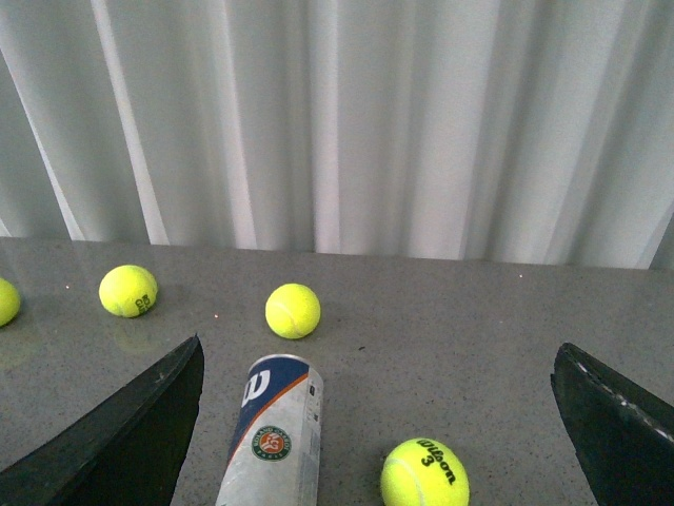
1. In a re-render with exponential distance fog, which would show weaker contrast, the tennis can at (275,436) or the ball at (293,310)?
the ball
2. With equal real widths, which would appear wider in the image: the tennis can at (275,436) or the ball at (293,310)?
the tennis can
